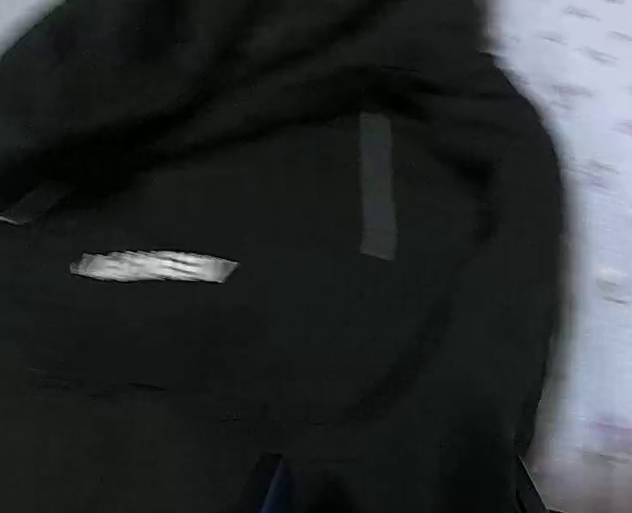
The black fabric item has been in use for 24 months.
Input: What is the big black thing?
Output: It looks like a black fabric item, possibly a bag or a piece of clothing.
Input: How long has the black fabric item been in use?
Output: The black fabric item has been in use for 24 months.
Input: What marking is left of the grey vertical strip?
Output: There is a bright, whitish horizontal mark with a streaky look.
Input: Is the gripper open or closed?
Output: It looks open.
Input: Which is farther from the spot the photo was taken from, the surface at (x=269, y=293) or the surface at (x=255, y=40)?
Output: The surface at (x=255, y=40)
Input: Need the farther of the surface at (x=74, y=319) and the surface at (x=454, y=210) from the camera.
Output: The surface at (x=74, y=319)
